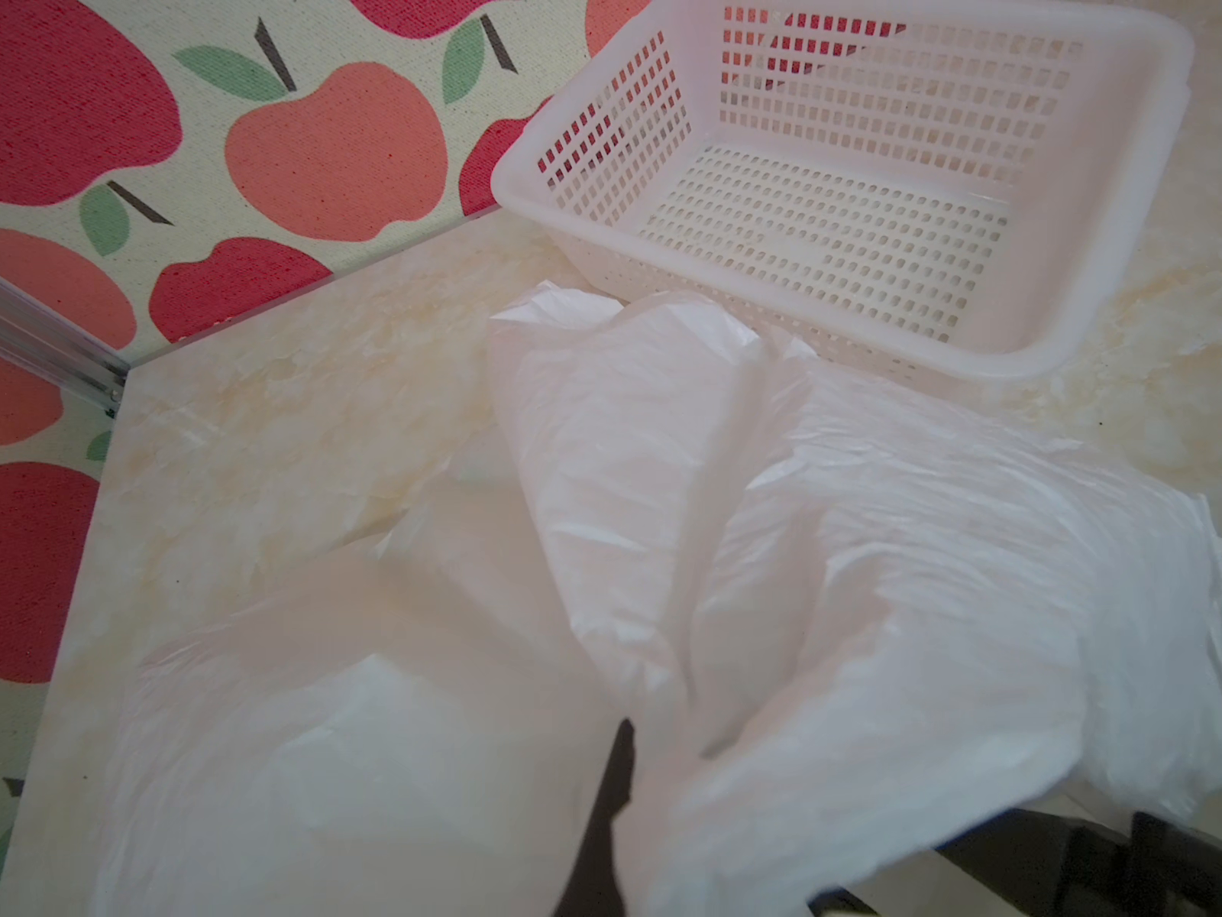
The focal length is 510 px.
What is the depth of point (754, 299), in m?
0.260
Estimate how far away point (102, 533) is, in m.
0.425
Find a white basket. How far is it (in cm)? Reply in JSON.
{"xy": [882, 170], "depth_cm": 41.4}
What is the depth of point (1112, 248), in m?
0.231
